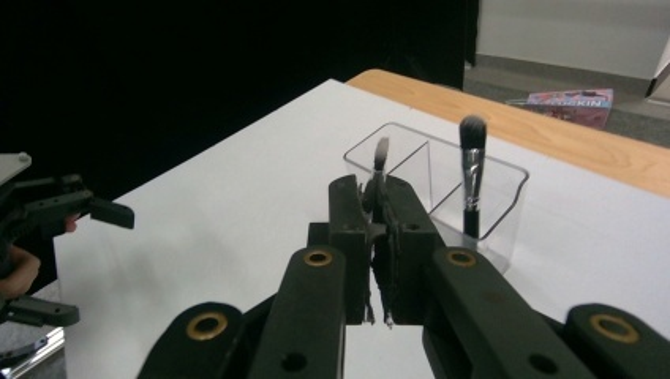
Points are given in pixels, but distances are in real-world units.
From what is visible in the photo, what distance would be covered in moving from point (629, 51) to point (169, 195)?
1.72m

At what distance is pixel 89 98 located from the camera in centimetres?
86.3

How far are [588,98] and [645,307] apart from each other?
4.491 ft

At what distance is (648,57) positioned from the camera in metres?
1.30

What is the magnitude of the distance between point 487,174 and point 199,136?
40.13 inches

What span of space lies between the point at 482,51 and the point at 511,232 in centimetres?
183.6

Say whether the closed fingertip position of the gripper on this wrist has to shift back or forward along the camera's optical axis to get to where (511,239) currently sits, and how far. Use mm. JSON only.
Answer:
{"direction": "forward", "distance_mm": 144}

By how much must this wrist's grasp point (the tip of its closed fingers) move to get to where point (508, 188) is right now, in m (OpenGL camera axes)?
(0.117, 0.009, -0.134)

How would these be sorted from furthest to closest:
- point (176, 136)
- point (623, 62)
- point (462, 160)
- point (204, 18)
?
point (623, 62) > point (176, 136) > point (204, 18) > point (462, 160)

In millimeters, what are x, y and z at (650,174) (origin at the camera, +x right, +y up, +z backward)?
(325, 16, -349)

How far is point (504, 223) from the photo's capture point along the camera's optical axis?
0.744 ft

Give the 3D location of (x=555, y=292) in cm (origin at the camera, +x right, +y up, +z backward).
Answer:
(17.3, -8.0, -26.5)

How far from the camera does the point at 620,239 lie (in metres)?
0.28

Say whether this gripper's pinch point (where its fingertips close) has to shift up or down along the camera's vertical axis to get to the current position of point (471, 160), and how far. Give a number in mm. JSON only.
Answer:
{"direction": "up", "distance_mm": 30}

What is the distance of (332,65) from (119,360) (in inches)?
47.54

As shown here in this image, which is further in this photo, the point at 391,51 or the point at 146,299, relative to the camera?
the point at 391,51

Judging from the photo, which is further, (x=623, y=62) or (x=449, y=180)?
(x=623, y=62)

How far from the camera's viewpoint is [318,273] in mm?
68

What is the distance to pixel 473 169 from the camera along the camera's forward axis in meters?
0.25

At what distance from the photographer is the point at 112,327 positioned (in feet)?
1.11

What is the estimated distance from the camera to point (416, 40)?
4.692 ft

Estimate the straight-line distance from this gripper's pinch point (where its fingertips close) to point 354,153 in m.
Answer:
0.18

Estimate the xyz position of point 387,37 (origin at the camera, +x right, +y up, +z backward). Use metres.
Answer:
(0.232, 0.649, -1.449)

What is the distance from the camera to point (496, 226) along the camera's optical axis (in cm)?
22.0

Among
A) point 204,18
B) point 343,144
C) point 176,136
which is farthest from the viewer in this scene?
point 176,136

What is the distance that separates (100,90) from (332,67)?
77.6 cm

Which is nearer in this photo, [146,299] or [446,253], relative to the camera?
[446,253]
